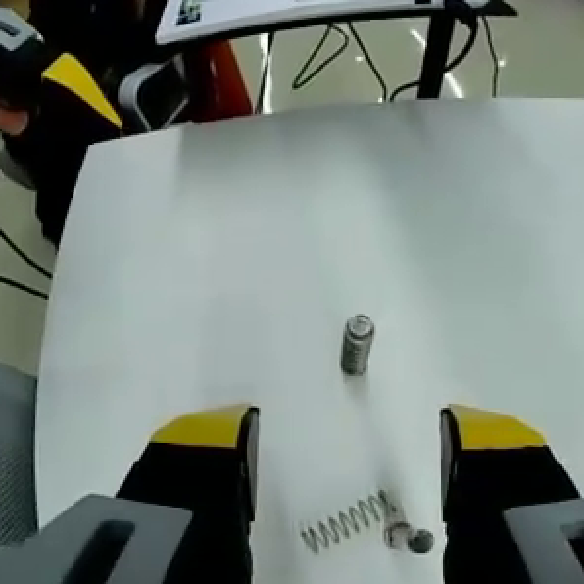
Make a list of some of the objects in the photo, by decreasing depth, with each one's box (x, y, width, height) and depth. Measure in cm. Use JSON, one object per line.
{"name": "gray mesh chair", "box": [116, 55, 74, 78], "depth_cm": 91.7}
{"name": "metal cylinder", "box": [341, 314, 33, 62], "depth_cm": 20.0}
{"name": "metal spring", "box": [300, 490, 98, 63], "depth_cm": 18.9}
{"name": "metal cylinder", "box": [384, 521, 51, 34], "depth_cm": 17.7}

